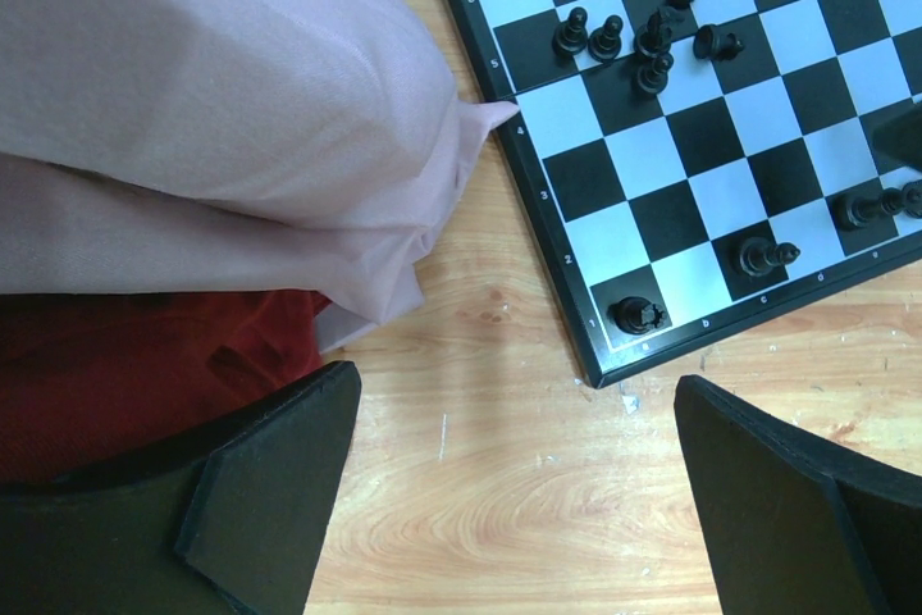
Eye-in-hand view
Operator: Robot hand: nearer to the board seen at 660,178 or to the red cloth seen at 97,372?
a: the red cloth
b: the board
Robot: a
Operator: Quick one: lateral offset from the jaws to the black pawn seen at 716,48?
a: left: 3.6 inches
b: right: 3.6 inches
Robot: b
Operator: Distance the end effector must still advance to draw level with the black pawn seen at 716,48?
a: 14.7 inches
b: 7.1 inches
Robot: b
